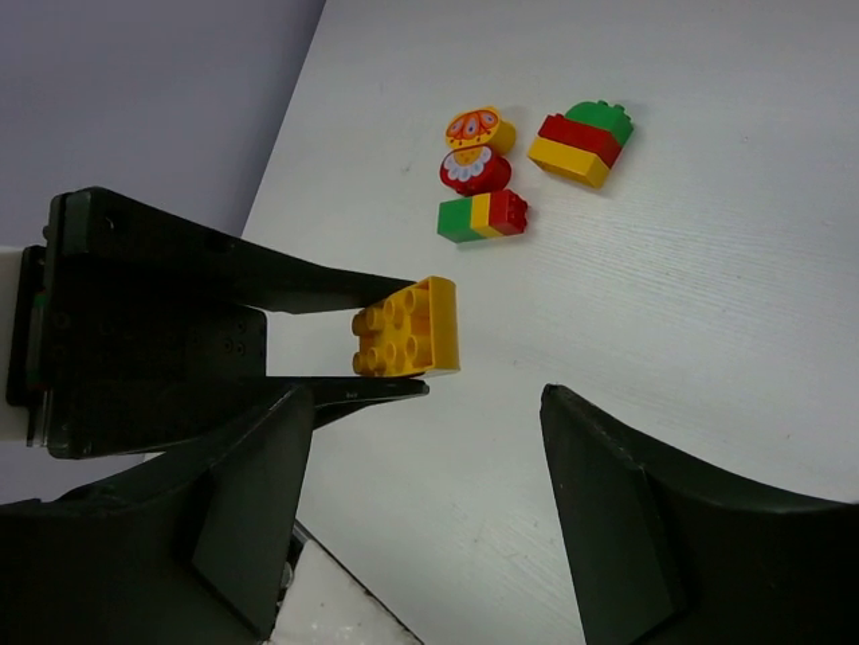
Is the yellow brick near column 561, row 160 right of the gripper or left of it?
Answer:
Right
so is the green brick near column 600, row 114 left of the tool tip or what
(yes/no)
Answer:
No
Suppose you drive the end effector forward by 20 centimetres. Would you still come up short of the green brick near column 600, row 114? (yes/no)
Answer:
Yes
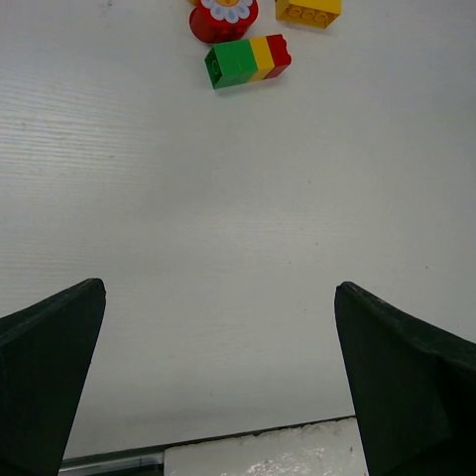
Is the yellow brick near column 260, row 47 right of the gripper or left of it?
Answer:
Right
Suppose you drive the end effector forward by 20 centimetres. Would you still come up short of the yellow brick near column 260, row 47? (yes/no)
Answer:
Yes
